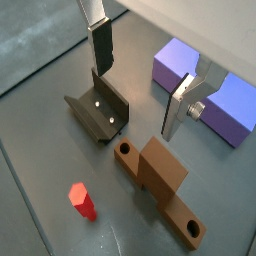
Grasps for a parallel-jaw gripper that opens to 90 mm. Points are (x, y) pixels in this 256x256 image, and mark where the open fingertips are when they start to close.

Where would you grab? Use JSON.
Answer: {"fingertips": [[71, 217], [94, 187]]}

